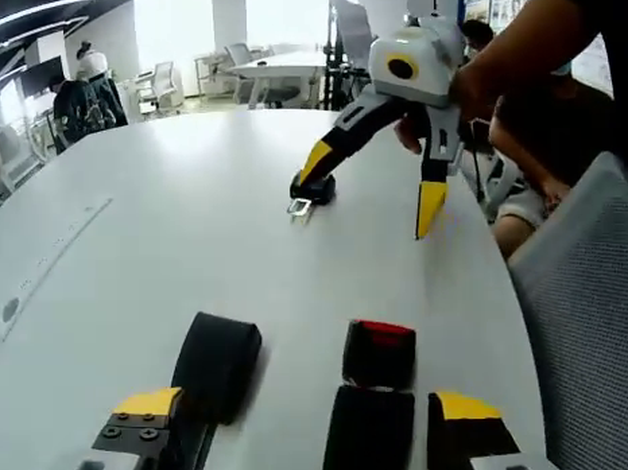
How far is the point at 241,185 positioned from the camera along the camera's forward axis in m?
0.388

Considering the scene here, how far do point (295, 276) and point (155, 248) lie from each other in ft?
0.554

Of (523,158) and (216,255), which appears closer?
(216,255)

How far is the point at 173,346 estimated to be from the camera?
7.91 inches

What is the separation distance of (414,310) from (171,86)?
163.60 inches

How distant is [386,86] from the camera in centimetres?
23.9

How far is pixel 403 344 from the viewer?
0.584 ft

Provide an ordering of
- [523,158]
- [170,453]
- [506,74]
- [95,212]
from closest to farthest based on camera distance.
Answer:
[170,453], [506,74], [95,212], [523,158]

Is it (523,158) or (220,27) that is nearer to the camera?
(523,158)

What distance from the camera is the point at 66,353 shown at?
0.588ft

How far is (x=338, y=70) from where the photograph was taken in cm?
77.7

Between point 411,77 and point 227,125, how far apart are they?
19.58 inches

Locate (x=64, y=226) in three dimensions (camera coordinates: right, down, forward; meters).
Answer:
(-0.405, -0.024, 0.333)

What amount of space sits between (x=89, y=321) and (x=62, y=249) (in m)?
0.171

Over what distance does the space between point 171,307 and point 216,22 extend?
14.458ft

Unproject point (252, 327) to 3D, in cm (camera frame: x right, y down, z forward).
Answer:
(-4.3, 6.5, 18.9)

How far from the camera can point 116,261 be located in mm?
274

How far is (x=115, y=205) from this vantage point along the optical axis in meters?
0.366

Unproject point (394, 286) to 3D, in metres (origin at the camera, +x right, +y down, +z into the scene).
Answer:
(0.074, 0.046, 0.253)

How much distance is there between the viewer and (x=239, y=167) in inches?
17.02

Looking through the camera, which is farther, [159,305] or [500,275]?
[500,275]

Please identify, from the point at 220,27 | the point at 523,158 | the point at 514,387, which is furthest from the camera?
the point at 220,27

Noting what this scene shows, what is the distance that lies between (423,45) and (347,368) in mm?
253
